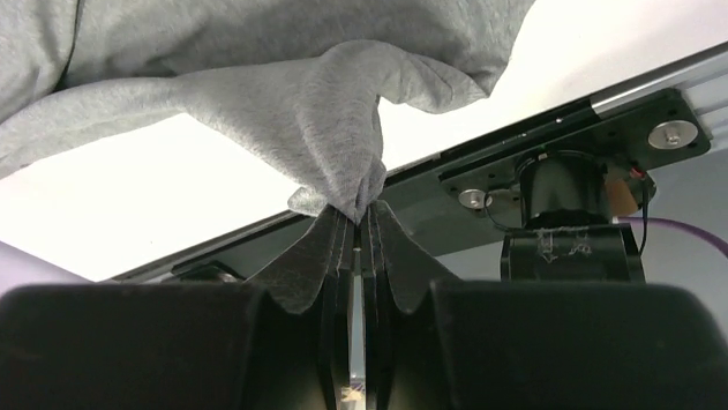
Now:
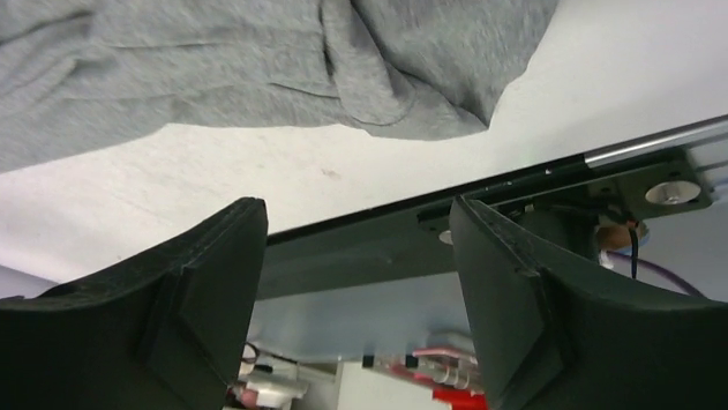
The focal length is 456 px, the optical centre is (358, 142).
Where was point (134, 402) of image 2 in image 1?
on the gripper
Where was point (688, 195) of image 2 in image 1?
[687, 137]
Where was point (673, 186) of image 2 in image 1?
[672, 126]
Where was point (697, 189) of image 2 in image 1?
[695, 131]
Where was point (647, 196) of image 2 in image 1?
[650, 139]
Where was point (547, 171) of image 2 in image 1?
[558, 119]
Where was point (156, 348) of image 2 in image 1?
on the gripper
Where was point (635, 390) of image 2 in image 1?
on the gripper
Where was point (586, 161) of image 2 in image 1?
[593, 106]
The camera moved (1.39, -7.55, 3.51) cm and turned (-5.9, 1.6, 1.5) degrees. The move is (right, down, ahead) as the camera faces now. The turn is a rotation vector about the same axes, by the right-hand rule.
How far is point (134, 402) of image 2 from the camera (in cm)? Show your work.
In image 1: it moves with the camera, so can't triangulate
Depth ≈ 6.8 cm
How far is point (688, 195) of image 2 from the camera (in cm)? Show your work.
In image 1: (687, 137)
Lens distortion: small
Without the rotation = (687, 137) rotated by (5.9, -1.6, -1.5) degrees = (669, 82)
Shift in y = 82 − 195 = -113 px
Pixels from centre = 82 − 142 = -60 px
Depth = (focal length × move down − pixels from centre × move ahead) ÷ shift = (456 × (-7.55) − (-60) × 3.51) ÷ (-113) = (-3442.8 − (-210.6)) ÷ (-113) = -3232.2 ÷ (-113) = 28.6 cm
